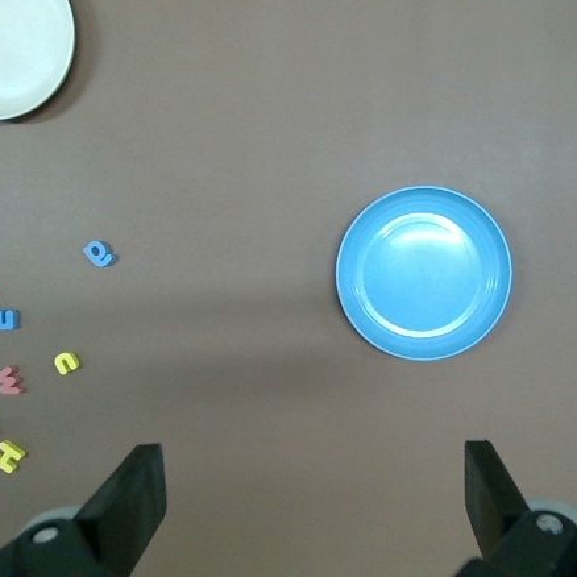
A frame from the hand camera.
> how far the sky blue plate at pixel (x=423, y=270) from gripper fingers
Use millimetres. Format: JSON
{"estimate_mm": 442}
